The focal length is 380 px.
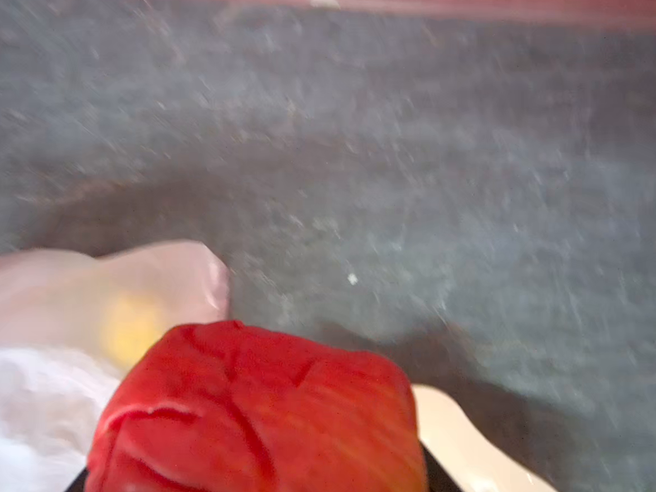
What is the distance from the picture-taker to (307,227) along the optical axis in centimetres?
39.0

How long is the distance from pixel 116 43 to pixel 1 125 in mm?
197

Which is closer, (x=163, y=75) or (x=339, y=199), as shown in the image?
(x=339, y=199)

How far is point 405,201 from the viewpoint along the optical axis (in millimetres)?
389

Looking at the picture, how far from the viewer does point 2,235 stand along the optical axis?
0.413m

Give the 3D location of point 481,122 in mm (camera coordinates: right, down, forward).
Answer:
(142, -113, 398)

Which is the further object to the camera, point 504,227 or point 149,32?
point 149,32

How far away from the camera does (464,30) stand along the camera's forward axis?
0.418 meters

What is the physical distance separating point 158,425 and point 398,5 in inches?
18.61

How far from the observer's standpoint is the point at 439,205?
1.266 feet

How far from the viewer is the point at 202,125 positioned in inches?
16.57

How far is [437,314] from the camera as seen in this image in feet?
1.206

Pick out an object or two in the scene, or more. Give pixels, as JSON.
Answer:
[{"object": "red fruit", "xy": [259, 450]}]

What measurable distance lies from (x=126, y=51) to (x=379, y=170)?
0.362 m

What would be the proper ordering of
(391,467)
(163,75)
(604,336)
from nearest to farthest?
(391,467) < (604,336) < (163,75)

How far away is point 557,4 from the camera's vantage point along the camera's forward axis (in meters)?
0.416

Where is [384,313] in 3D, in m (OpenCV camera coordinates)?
(0.048, 0.058, 0.371)

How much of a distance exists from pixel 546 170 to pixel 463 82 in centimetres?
11.0
